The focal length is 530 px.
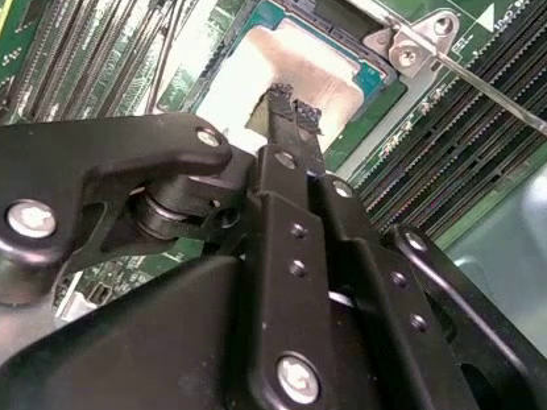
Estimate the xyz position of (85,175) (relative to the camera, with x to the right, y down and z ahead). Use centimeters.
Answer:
(-3.0, -0.5, 8.2)

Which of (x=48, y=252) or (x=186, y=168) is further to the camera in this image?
(x=186, y=168)

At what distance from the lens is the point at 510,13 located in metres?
0.154

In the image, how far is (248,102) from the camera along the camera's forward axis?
16.4 cm

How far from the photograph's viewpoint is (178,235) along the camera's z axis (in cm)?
11.0

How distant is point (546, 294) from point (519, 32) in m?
0.079

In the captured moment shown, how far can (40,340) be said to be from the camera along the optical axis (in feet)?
0.198

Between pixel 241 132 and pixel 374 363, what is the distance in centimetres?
8.2

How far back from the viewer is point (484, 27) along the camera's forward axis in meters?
0.156

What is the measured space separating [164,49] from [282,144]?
57 millimetres

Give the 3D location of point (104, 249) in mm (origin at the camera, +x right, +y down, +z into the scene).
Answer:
(-34, 9, 103)

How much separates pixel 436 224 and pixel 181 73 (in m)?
0.109

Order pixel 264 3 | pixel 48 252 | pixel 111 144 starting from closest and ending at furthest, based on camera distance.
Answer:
pixel 48 252 → pixel 111 144 → pixel 264 3

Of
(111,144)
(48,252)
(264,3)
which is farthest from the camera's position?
(264,3)

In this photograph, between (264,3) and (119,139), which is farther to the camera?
(264,3)

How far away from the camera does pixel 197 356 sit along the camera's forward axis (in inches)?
2.68

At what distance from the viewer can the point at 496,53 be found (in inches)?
6.15

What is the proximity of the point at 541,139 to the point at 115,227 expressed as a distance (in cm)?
13.9

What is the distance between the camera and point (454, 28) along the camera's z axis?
6.12 inches

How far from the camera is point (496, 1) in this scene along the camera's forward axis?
0.152m

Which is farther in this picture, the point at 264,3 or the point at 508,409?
the point at 264,3

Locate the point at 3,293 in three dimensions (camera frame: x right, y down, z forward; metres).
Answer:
(-0.035, 0.011, 0.066)

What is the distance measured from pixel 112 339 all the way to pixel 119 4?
0.119m
